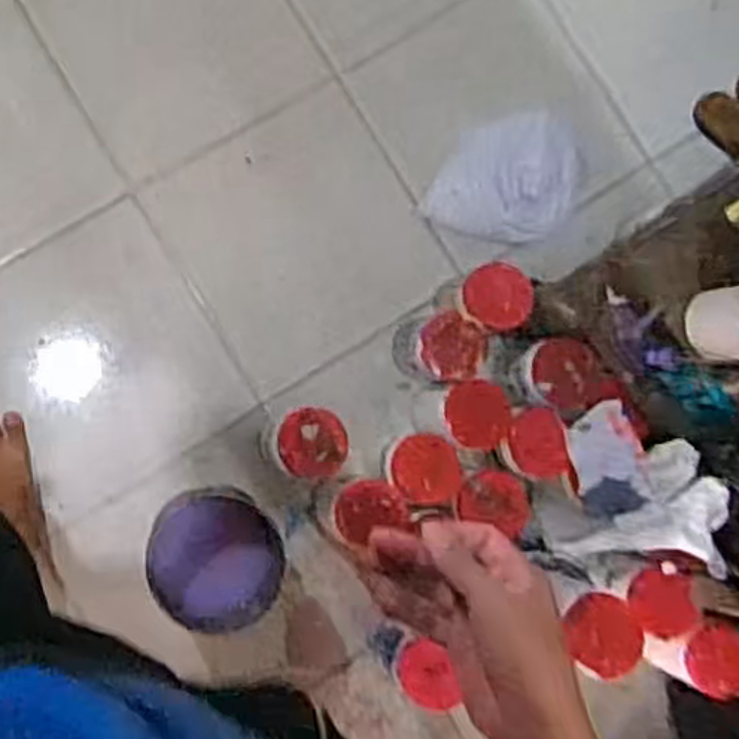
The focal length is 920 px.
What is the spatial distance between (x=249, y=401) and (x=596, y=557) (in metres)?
0.602

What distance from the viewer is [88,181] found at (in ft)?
4.810

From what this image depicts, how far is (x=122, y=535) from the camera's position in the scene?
147.3 cm

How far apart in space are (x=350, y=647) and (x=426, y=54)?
1.030 metres

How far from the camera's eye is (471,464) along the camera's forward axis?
1489 mm

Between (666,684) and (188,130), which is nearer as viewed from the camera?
(188,130)

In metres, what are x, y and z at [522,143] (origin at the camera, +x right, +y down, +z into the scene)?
(0.248, -0.383, 1.593)

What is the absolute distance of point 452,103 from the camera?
152.7cm

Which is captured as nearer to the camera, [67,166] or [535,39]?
[67,166]

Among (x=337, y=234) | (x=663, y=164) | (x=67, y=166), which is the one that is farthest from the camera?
(x=663, y=164)

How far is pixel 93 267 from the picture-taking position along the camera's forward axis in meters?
1.473

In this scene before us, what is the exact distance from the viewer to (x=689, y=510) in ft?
5.058

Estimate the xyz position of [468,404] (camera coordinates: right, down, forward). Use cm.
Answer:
(14.1, 4.7, 149.2)

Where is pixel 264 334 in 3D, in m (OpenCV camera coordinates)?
(-0.182, -0.062, 1.565)

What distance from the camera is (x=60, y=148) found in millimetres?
1441

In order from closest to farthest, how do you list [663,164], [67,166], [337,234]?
[67,166] → [337,234] → [663,164]

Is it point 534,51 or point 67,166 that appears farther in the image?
point 534,51

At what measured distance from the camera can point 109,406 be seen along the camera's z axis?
1.479m

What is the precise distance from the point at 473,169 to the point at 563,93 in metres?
0.259

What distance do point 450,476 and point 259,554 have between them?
0.326 meters

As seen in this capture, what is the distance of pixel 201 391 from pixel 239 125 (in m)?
0.455

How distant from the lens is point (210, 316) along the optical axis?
1.542m

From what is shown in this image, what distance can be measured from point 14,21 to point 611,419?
3.808 ft
